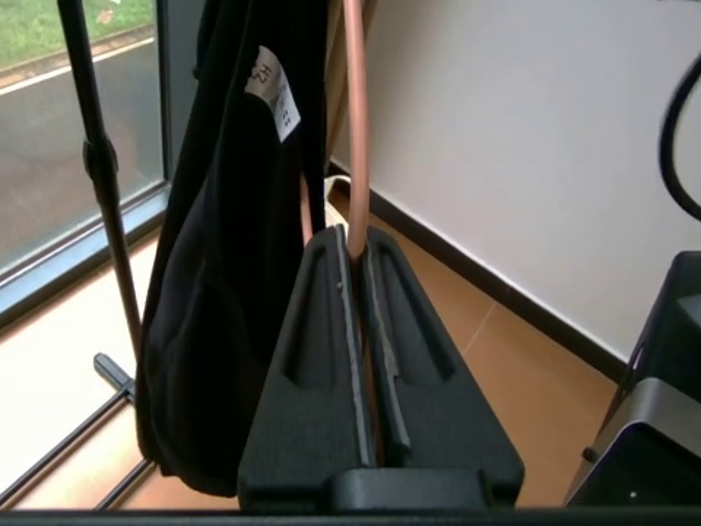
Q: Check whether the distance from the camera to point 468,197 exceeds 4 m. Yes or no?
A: No
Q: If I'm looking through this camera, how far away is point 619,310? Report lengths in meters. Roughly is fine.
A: 1.4 m
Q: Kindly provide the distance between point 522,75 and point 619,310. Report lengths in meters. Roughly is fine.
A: 0.7 m
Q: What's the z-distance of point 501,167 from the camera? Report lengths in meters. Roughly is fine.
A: 1.4 m
